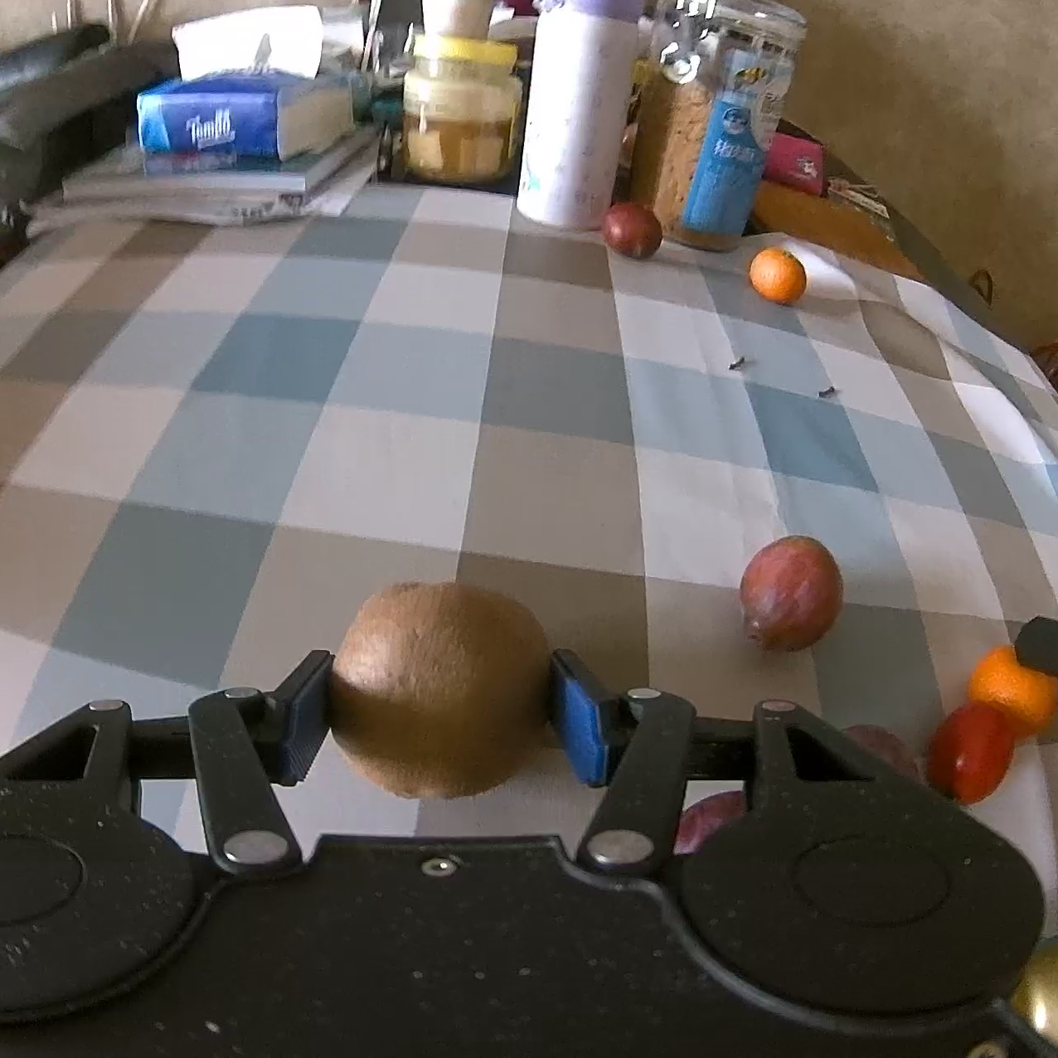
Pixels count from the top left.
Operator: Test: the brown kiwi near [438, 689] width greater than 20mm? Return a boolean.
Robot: true
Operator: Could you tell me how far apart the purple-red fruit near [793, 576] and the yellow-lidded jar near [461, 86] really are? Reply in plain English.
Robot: My estimate is 384mm.
